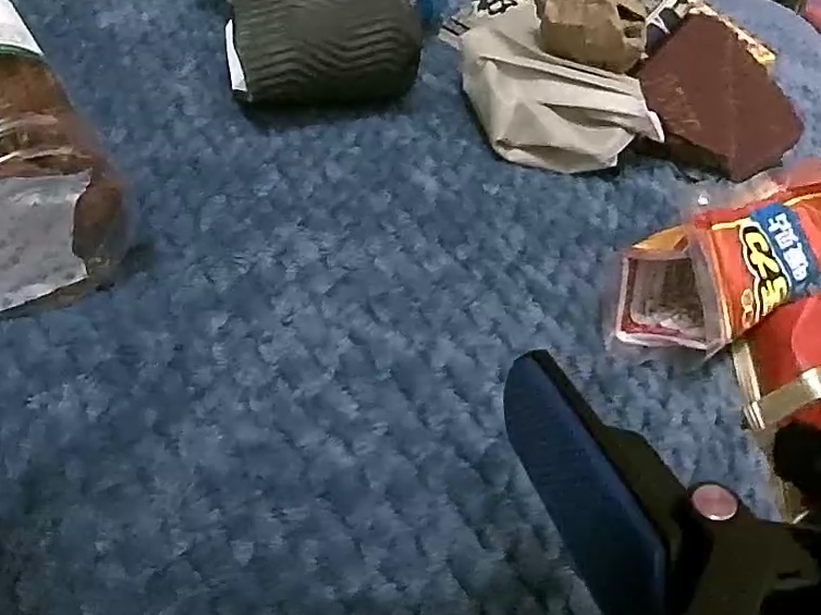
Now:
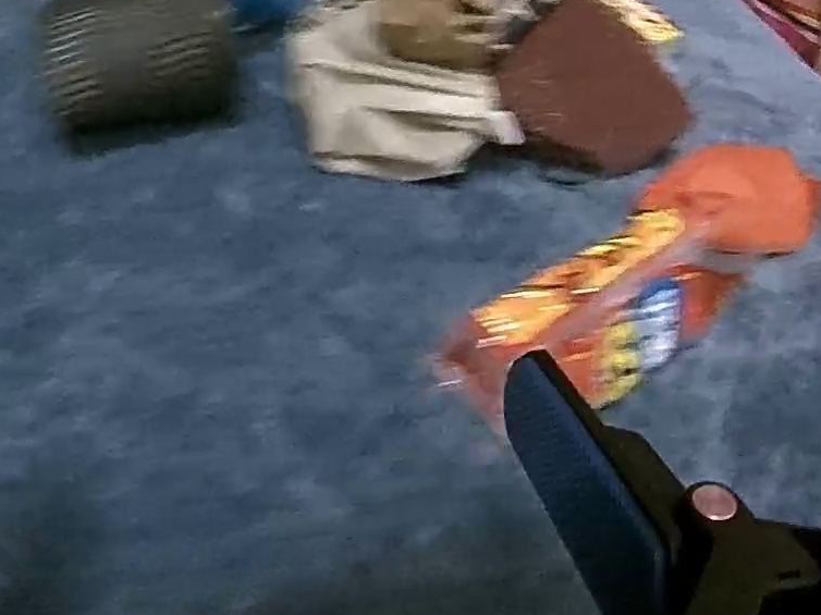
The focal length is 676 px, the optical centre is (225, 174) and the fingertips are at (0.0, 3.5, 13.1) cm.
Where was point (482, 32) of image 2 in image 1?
[637, 37]
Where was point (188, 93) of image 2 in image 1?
[371, 77]
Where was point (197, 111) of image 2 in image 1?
[369, 97]
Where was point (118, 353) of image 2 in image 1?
[338, 318]
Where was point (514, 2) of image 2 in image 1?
[654, 14]
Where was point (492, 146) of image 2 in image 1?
[641, 145]
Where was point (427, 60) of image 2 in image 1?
[587, 61]
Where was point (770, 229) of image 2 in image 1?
out of view
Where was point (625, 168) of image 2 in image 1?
[747, 173]
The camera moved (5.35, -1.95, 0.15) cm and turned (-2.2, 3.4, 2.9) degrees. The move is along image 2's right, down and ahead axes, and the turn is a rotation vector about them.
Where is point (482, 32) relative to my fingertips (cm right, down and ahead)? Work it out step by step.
Same point in image 1: (637, 37)
Lens distortion: too large to triangulate
Estimated depth ≈ 24.8 cm
Right of the camera ≈ 10.1 cm
Down from the camera ≈ -5.6 cm
Offset = (right, down, depth) − fingertips = (10.1, -5.6, 24.8) − (0.0, 3.5, 13.1) = (10.1, -9.1, 11.7) cm
Between the fingers? no
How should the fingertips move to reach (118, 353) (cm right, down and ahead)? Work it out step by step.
Same point in image 1: (338, 318)
Lens distortion: small
With the camera's turn undone = (338, 318) rotated by (2.2, -3.4, -2.9) degrees = (303, 285)
Disparity in x = 303 − 118 = 185 px
Pixels from centre = 303 − 225 = 78 px
Depth = (focal length × move right − pixels from centre × move ahead) / disparity = (676 × 5.35 − 78 × 0.15) / 185 = (3616.6 − 11.7) / 185 = 3604.9 / 185 = 19.5 cm
Right of the camera ≈ -3.2 cm
Down from the camera ≈ 5.3 cm
Offset = (right, down, depth) − fingertips = (-3.2, 5.3, 19.5) − (0.0, 3.5, 13.1) = (-3.2, 1.8, 6.4) cm
Between the fingers? no
